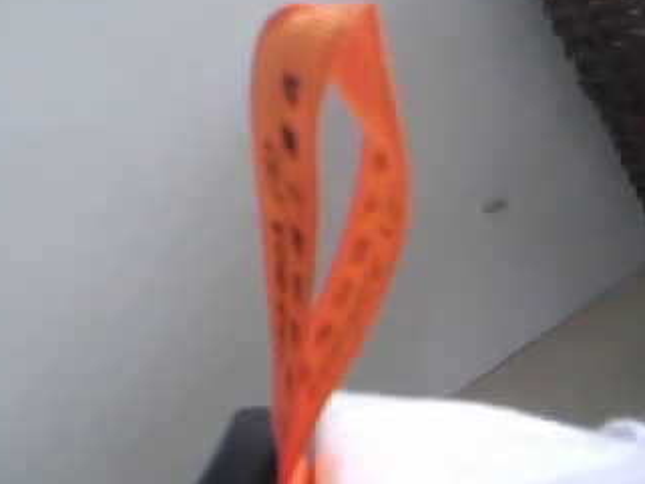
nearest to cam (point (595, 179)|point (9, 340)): Point (9, 340)
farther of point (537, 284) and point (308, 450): Point (537, 284)
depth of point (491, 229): 71.0cm
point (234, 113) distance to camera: 57.3cm
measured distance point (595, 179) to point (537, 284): 8.9cm
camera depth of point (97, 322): 59.6cm
